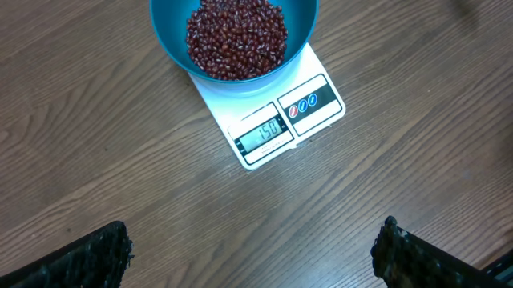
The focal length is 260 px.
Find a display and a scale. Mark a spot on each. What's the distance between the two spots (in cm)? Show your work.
Display: pixel (268, 130), depth: about 33.3 cm
Scale: pixel (273, 110), depth: about 33.0 cm
Offset in the image plane: about 2.6 cm
Depth offset = 33.3 - 33.0 = 0.3 cm
Straight-line distance = sqrt(offset in the image plane^2 + depth offset^2) = sqrt(2.6^2 + 0.3^2) = 2.6 cm
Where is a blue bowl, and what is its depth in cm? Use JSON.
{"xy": [170, 11], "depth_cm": 28.6}
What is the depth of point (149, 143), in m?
0.349
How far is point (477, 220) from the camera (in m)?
0.338
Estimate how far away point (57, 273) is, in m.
0.063
